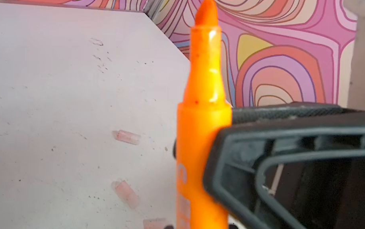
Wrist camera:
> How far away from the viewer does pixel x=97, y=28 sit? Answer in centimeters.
61.1 cm
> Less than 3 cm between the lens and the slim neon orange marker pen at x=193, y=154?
no
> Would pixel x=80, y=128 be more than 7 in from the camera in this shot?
yes
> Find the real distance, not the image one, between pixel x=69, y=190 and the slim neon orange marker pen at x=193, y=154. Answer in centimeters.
31.7 cm
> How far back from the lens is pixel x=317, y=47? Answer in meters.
0.634 m
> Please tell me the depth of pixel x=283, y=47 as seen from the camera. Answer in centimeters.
67.7 cm
